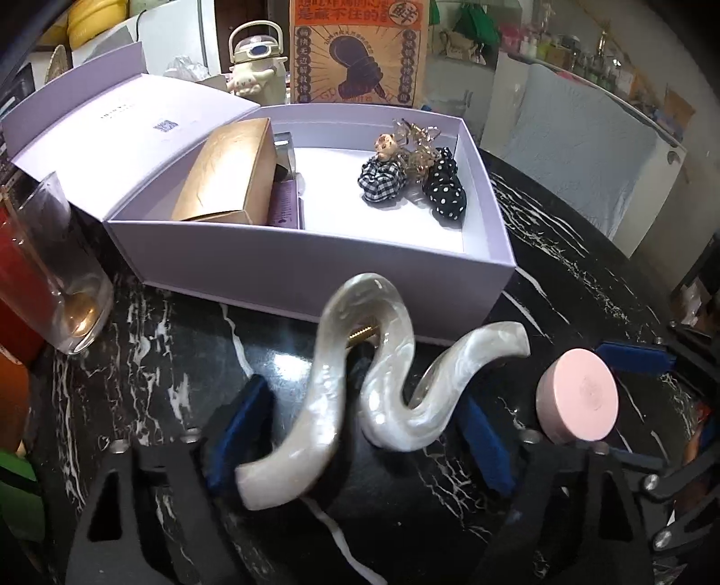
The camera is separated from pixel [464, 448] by 104 mm.
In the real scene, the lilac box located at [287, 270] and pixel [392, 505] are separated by 109 mm, point to point.
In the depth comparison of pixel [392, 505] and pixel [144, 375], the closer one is pixel [392, 505].
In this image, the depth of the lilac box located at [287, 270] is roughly 115 mm.
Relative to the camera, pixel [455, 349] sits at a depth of 94 mm.
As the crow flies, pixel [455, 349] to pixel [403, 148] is 163 mm.
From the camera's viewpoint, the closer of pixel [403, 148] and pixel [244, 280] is pixel [244, 280].
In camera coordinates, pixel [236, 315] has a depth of 144 mm.
